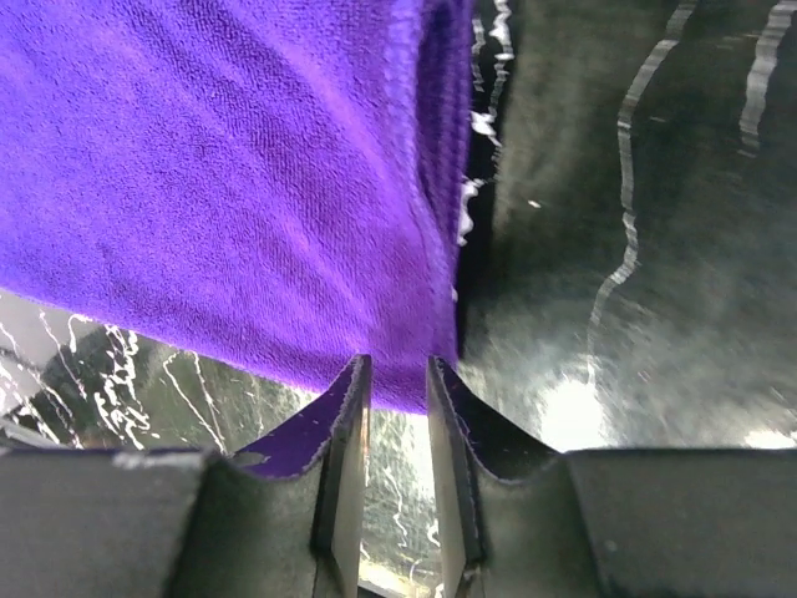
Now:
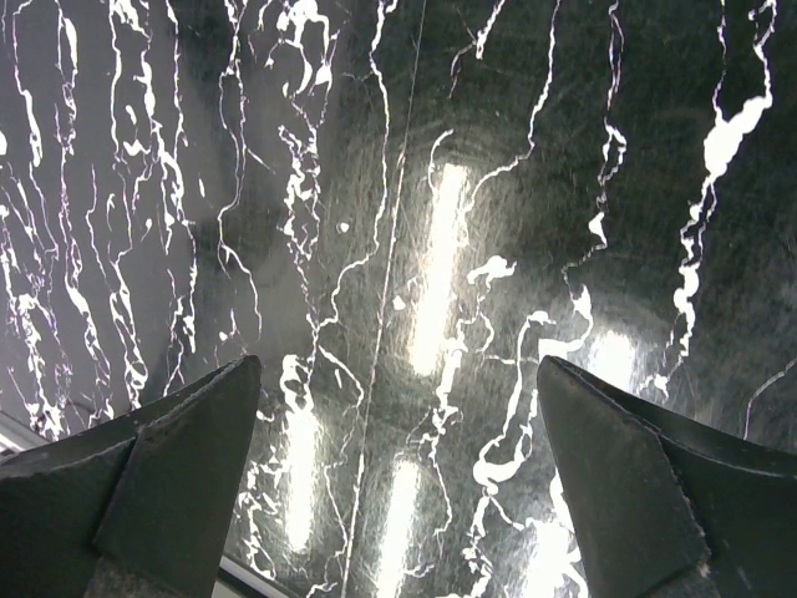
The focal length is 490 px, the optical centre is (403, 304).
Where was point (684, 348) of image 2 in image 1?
[502, 45]
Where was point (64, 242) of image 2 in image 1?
out of view
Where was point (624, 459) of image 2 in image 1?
on the gripper
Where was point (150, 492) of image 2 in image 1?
on the gripper
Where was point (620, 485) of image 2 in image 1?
on the gripper
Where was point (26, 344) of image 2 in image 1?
out of view
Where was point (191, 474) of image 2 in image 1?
on the gripper
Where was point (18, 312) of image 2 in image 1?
out of view
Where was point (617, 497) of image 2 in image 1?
on the gripper
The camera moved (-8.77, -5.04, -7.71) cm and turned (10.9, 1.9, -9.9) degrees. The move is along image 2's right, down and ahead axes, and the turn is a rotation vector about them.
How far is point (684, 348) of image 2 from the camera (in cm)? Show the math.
Same point in image 1: (502, 45)
Lens distortion: small
Without the rotation = (502, 45) rotated by (-10.9, -1.9, 9.9) degrees = (511, 173)
Shift in y = 173 - 348 = -175 px
Pixels from centre = 173 - 304 = -131 px
Depth = (focal length * move down - pixels from centre * move ahead) / shift = (490 * (-5.04) - (-131) * (-7.71)) / (-175) = (-2469.6 - 1010.01) / (-175) = -3479.61 / (-175) = 19.9 cm
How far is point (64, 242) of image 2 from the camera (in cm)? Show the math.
Same point in image 1: out of view, so can't triangulate
Estimated depth ≈ 37.2 cm
